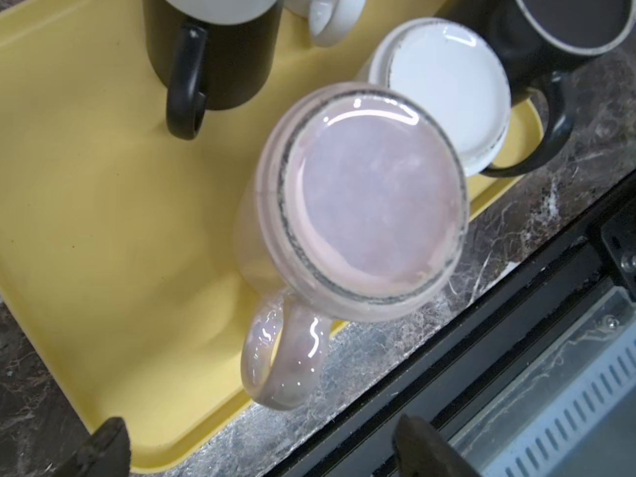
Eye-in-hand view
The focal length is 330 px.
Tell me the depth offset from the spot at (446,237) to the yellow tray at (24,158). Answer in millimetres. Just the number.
50

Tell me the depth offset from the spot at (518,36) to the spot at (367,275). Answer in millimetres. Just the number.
-74

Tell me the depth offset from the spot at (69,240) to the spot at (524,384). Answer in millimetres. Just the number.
93

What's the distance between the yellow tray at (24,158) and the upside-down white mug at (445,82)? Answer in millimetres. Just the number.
245

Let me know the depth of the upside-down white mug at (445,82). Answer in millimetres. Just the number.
184

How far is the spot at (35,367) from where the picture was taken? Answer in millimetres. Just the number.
172

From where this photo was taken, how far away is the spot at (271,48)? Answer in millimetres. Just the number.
209

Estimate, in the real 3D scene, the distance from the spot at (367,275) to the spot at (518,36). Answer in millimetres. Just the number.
156

